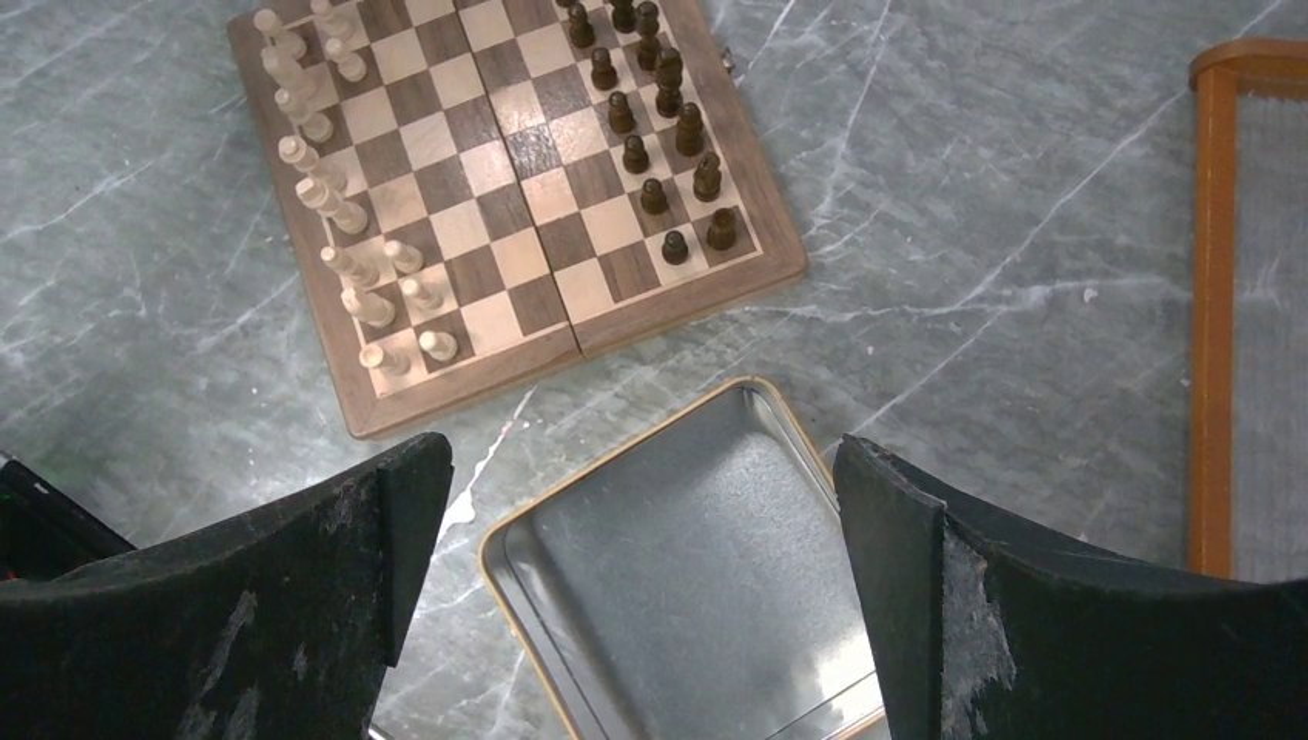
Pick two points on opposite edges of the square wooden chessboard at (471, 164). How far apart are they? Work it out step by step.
True size ≈ 28.6 cm
Endpoints: (288, 233), (725, 70)
Size in the image = √((725 − 288)² + (233 − 70)²) = 466 px
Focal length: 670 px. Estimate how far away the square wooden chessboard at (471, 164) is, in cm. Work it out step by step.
Depth = focal length × true size ÷ size in the image = 670 × 28.6 ÷ 466 = 41.1 cm
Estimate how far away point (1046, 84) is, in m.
0.43
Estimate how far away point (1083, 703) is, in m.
0.06
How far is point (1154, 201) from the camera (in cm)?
41.8
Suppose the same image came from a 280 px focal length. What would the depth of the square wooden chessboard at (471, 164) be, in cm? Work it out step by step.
Depth = focal length × true size ÷ size in the image = 280 × 28.6 ÷ 466 = 17.2 cm
